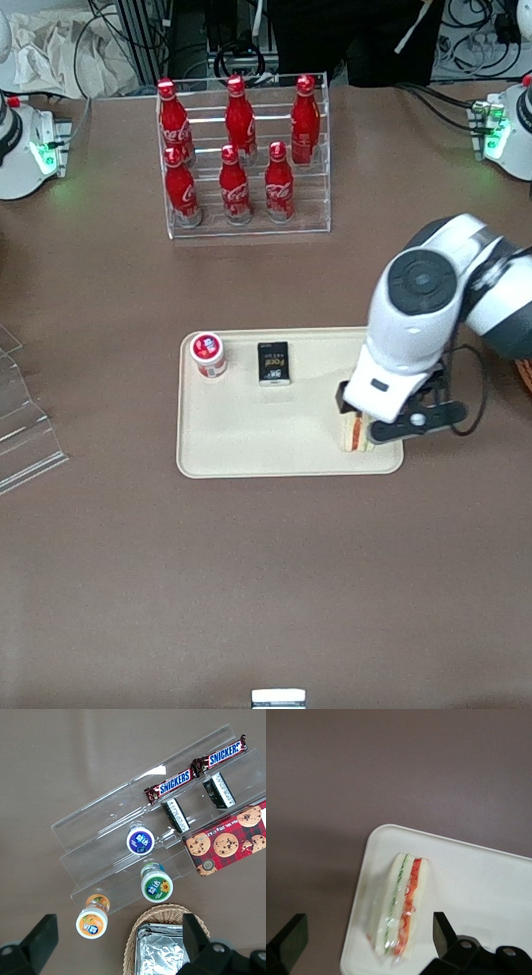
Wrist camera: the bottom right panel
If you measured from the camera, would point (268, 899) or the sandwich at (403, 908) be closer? sandwich at (403, 908)
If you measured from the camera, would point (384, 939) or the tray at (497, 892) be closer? point (384, 939)
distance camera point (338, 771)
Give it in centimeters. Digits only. 32.4
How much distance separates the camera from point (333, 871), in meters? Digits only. 0.337
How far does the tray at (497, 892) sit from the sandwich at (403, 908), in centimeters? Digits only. 16.7
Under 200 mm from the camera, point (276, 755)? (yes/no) no
